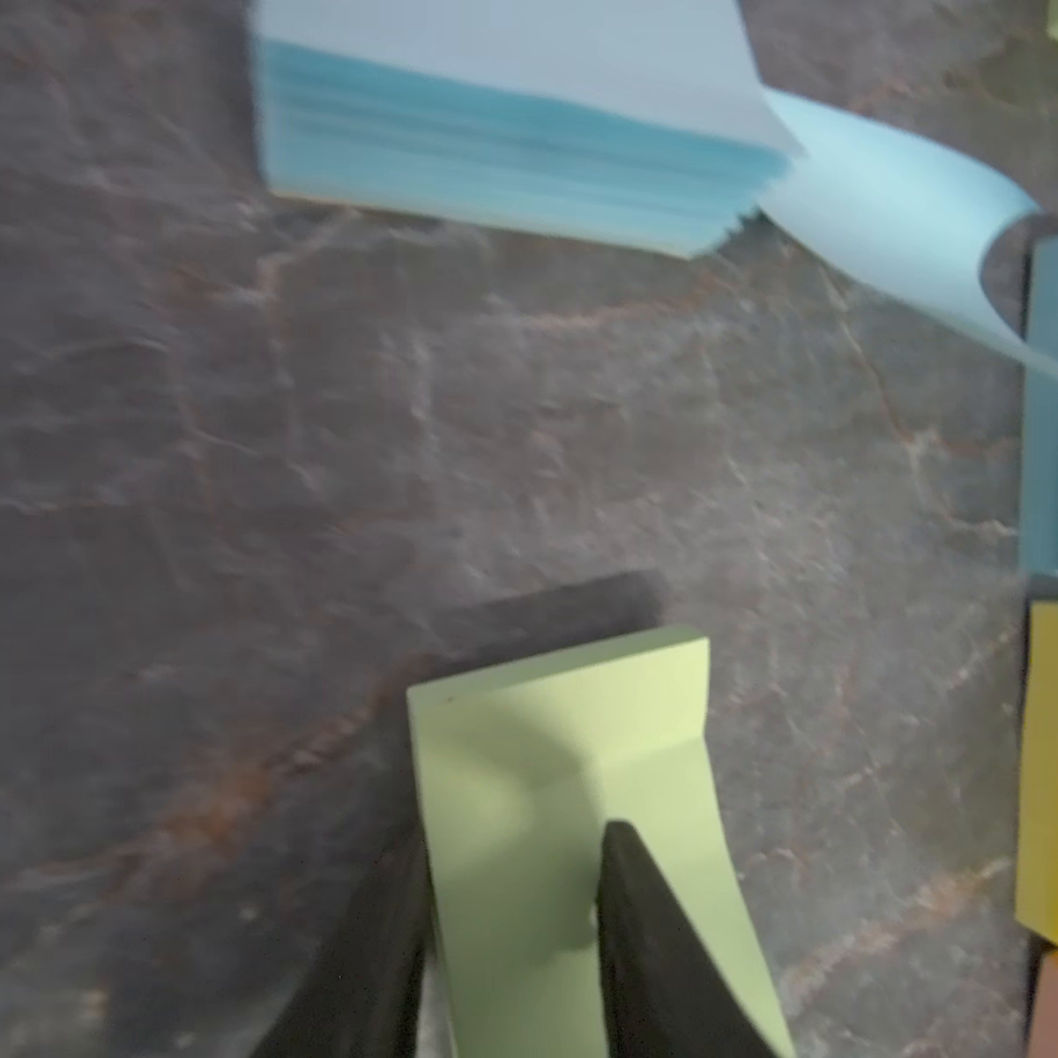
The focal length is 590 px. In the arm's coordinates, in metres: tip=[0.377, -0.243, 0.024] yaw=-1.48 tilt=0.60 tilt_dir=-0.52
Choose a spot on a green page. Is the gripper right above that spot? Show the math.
Green page: at (558, 743)
Spot straight below the gripper: (498, 858)
Gap right in the picture ≈ 0.009 m
Gap up in the picture ≈ 0.017 m
Picture right, in the arm's axes = (cos(yaw), sin(yaw)) = (cos(-1.48), sin(-1.48)) = (0.091, -0.996)
Picture up, in the arm's axes = (-sin(yaw), cos(yaw)) = (0.996, 0.091)
Move = gap right · picture right + gap up · picture up = 0.009 · (0.091, -0.996) + 0.017 · (0.996, 0.091) = (0.018, -0.007) m
Target = tip + move = (0.377, -0.243) + (0.018, -0.007) = (0.395, -0.250) m
Distance to move = √(0.018² + (-0.007)²) = 0.019 m
Lined up (within 0.02 m)? 0.019 < 0.02, so yes
